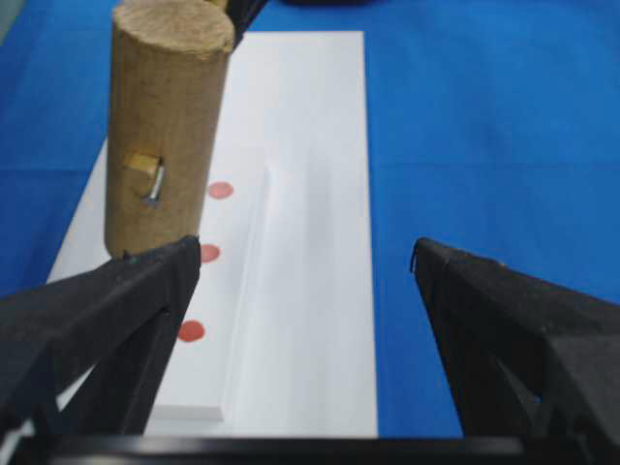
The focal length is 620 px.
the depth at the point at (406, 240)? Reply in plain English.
From the viewpoint of this photo, the point at (406, 240) is 455 millimeters away.
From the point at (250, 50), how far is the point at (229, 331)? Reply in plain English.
As the crow flies, the point at (250, 50) to the point at (229, 331) is 355 millimeters.
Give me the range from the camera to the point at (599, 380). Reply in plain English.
The camera is separated from the point at (599, 380) by 87 millimeters.
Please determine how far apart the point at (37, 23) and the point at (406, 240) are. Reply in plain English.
The point at (37, 23) and the point at (406, 240) sit about 506 millimeters from each other.
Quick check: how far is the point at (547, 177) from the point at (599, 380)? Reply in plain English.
The real-world distance between the point at (547, 177) and the point at (599, 380) is approximately 442 millimeters.
